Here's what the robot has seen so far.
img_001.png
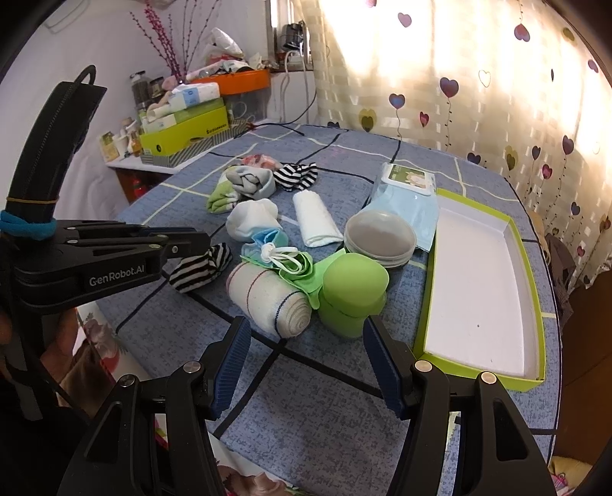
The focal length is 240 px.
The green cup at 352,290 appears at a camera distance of 17.0 cm.
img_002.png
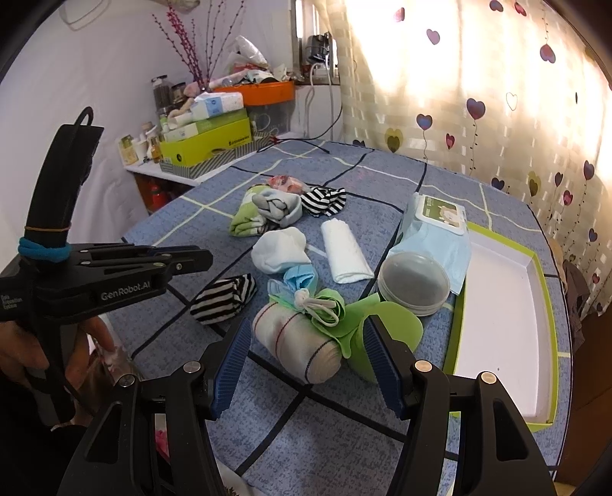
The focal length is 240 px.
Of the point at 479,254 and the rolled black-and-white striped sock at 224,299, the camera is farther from the point at 479,254.
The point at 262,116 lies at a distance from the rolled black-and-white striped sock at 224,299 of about 73.6 cm.
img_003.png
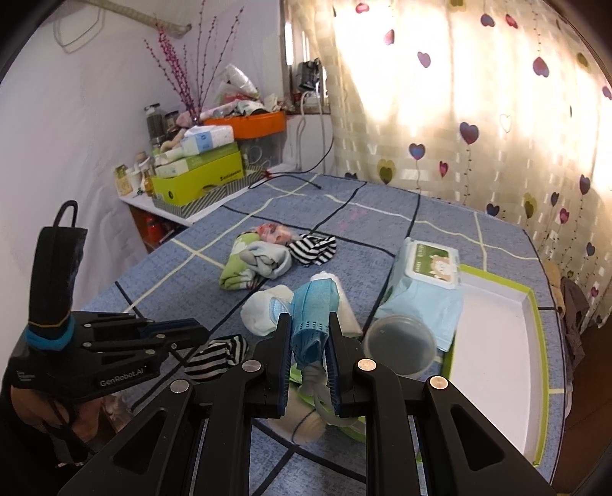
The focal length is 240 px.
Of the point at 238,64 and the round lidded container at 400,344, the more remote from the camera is the point at 238,64.
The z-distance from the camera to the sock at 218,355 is 22.1 cm.
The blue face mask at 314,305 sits 12.2 cm from the camera.
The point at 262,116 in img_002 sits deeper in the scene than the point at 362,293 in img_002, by 45.6 cm.
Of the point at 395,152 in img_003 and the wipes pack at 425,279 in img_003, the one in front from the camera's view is the wipes pack at 425,279 in img_003.
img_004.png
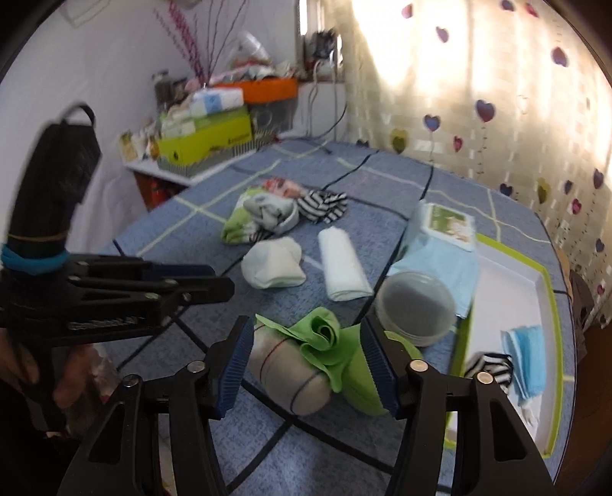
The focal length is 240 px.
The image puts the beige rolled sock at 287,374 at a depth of 14.8 cm.
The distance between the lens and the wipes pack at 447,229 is 21.9 cm.
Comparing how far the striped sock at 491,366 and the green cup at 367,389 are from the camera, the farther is the striped sock.
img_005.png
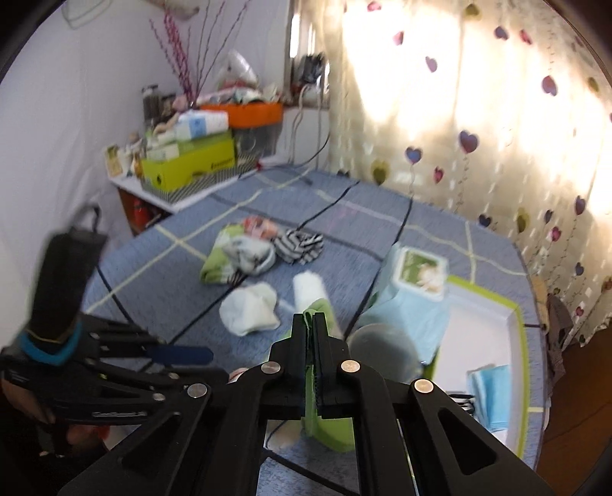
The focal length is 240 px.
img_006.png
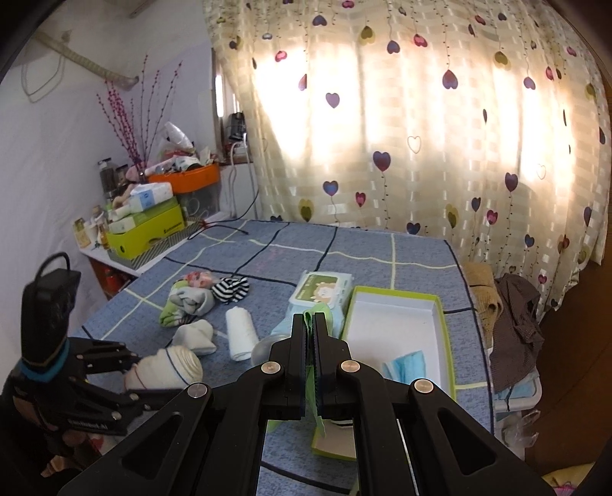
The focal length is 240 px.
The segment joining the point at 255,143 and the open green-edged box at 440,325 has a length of 69.6 cm.
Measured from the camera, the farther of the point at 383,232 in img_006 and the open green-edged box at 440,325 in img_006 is the point at 383,232 in img_006.
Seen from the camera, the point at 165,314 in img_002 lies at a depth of 23.9 cm.
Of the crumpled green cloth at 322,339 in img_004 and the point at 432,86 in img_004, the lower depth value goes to the crumpled green cloth at 322,339 in img_004.
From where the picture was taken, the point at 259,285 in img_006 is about 47.4 cm away.
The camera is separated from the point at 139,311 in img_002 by 24.2 cm.
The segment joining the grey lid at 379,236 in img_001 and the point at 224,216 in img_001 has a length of 23.0 cm.
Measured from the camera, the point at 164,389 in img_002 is 6.5 cm away.
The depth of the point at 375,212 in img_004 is 35.8 cm.
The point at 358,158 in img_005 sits 64.1 cm from the camera.
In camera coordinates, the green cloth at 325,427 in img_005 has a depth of 13.8 cm.
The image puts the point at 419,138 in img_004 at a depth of 51.7 cm.
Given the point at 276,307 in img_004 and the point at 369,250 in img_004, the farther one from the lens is the point at 369,250 in img_004.
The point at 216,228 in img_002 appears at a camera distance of 35.9 cm.
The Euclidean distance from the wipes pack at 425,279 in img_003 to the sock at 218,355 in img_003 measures 23.7 cm.
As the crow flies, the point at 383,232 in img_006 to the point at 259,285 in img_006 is 39.6 cm.
